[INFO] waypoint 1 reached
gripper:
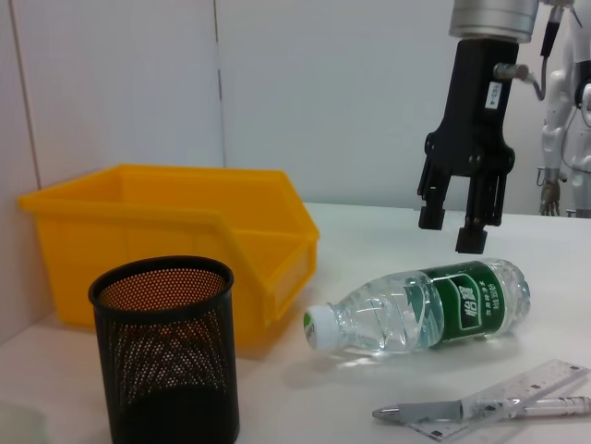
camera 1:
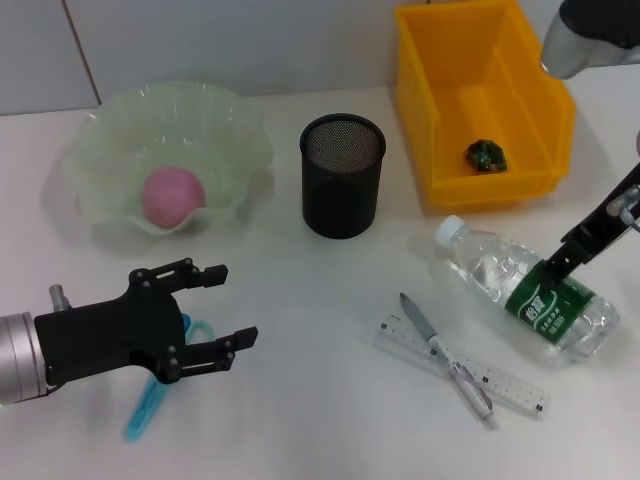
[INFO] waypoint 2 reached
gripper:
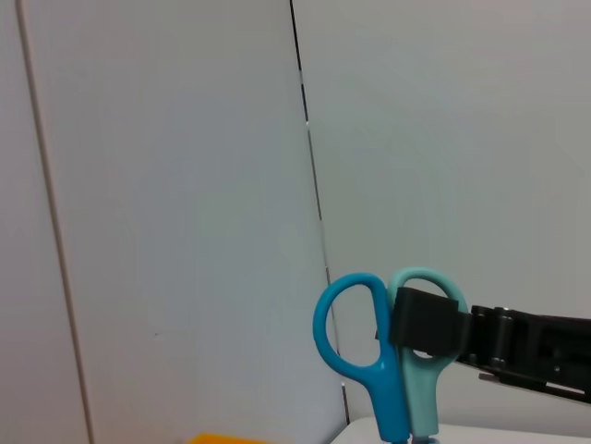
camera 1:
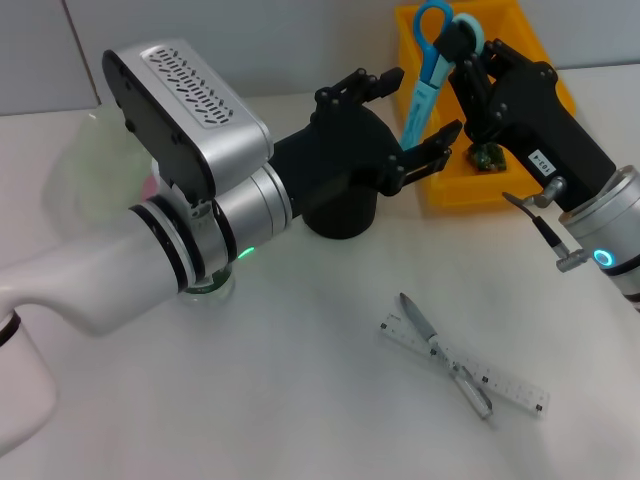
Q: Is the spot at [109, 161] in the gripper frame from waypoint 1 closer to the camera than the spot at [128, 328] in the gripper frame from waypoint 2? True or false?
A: False
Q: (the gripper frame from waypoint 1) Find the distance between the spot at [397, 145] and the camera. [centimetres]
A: 82.3 cm
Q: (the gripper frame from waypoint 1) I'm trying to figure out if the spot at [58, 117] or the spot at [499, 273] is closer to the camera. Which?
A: The spot at [499, 273]
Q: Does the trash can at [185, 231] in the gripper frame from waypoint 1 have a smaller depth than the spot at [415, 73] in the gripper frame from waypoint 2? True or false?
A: True
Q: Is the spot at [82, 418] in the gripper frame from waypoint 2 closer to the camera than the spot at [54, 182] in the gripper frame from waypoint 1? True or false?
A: True
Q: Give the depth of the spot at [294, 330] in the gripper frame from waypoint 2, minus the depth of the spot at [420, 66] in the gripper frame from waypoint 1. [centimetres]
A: -12.4 cm
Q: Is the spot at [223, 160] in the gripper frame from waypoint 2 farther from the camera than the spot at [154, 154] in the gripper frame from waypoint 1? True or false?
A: False
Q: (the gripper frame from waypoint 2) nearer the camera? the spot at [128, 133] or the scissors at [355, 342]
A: The spot at [128, 133]
